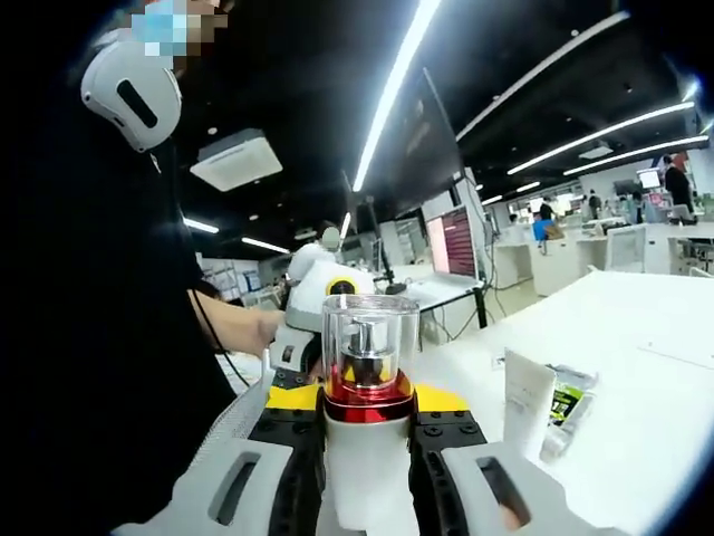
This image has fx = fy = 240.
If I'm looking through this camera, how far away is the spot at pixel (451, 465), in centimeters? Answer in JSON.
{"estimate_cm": 4.8}
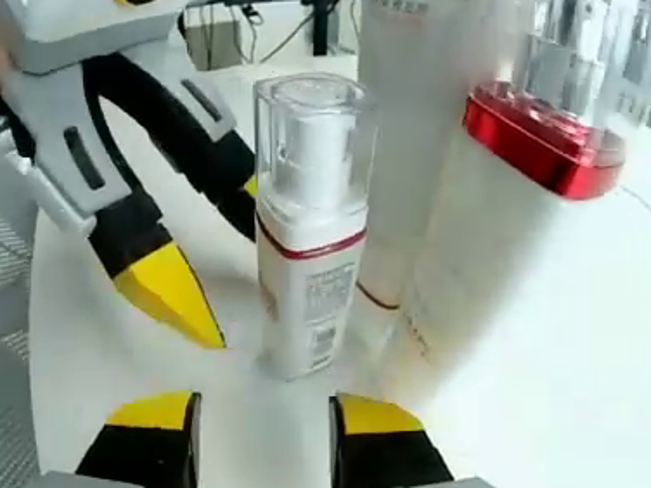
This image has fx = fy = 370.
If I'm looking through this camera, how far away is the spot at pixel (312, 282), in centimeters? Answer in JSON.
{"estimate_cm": 11.0}
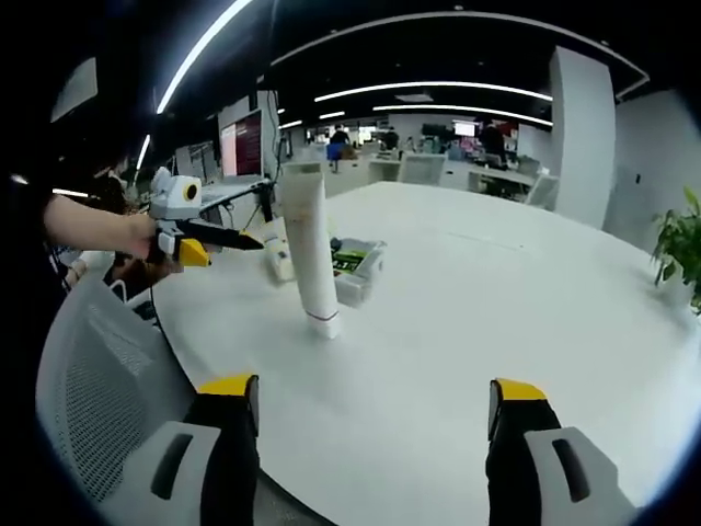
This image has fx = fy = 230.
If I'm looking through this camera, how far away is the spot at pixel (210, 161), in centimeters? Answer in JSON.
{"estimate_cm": 375.5}
